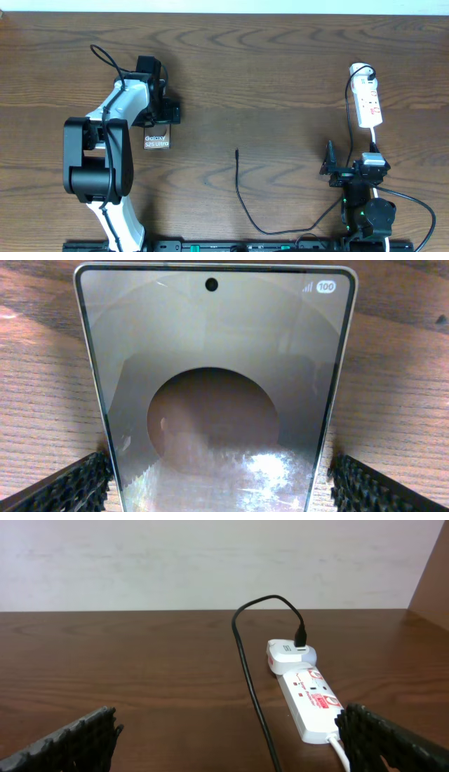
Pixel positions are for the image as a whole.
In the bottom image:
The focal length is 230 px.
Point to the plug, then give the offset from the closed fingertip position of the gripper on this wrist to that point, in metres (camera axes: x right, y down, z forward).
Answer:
[289,654], offset (0.101, -0.020, 0.247)

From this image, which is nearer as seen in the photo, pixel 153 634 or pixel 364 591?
pixel 153 634

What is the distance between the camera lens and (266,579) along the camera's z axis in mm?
584

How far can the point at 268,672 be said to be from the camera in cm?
38.2

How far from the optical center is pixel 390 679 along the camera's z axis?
36.7 cm

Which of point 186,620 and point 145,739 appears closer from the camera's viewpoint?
point 145,739

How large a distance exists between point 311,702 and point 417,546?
54.5 centimetres

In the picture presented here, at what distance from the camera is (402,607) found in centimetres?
63.1

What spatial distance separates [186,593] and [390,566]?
1.723 ft

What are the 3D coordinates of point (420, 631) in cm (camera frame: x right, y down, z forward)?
(44.5, -3.0, 50.6)

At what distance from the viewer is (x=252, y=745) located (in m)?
0.267

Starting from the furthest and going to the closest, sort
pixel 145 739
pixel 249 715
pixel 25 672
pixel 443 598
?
pixel 443 598 > pixel 25 672 > pixel 249 715 > pixel 145 739

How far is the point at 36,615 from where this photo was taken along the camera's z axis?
59.7 cm

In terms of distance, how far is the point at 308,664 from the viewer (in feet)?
1.129

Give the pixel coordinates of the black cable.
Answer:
(247, 671)

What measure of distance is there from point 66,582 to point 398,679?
0.730m

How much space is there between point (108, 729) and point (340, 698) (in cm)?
32.8

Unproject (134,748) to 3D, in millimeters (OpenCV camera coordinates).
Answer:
(-102, 121, 265)

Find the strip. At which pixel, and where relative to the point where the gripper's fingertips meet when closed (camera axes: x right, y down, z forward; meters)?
(315, 697), offset (0.124, 0.034, 0.204)

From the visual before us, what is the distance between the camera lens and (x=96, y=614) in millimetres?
598
